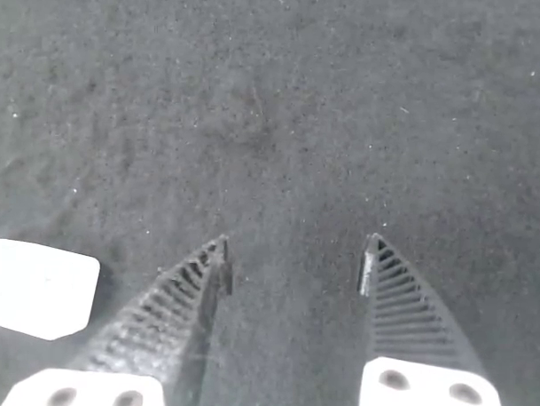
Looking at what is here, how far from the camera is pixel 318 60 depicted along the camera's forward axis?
0.170 metres

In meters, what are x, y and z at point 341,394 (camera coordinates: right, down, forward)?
(0.026, 0.070, 0.150)

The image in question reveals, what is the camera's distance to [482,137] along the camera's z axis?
158mm

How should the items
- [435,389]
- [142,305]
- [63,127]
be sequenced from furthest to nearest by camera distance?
[63,127] > [142,305] > [435,389]

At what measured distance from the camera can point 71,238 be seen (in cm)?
17.1

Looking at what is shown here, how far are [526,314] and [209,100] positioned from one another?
0.148m

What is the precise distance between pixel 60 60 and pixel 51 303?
108 mm

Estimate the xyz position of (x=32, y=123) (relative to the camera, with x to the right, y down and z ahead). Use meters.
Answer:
(-0.107, -0.036, 0.180)

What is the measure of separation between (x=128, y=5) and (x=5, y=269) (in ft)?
0.409

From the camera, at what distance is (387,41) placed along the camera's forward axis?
6.60 inches

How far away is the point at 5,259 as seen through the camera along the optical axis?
0.155 meters

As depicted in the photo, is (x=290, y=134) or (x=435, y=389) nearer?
(x=435, y=389)

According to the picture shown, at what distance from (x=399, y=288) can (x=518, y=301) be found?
73 millimetres

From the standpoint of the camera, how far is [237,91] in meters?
0.172

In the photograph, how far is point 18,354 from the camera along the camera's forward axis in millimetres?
167

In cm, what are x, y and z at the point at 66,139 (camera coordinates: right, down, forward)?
(-8.9, -2.8, 17.7)

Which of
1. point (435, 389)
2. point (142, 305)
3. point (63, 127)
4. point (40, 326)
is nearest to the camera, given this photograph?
point (435, 389)

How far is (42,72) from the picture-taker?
0.601 feet

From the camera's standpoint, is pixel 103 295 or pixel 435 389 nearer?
pixel 435 389

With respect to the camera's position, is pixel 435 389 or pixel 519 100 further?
pixel 519 100

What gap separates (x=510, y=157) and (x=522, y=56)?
0.042 metres

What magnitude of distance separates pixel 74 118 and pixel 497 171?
17.7 cm

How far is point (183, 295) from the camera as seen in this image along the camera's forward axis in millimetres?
102
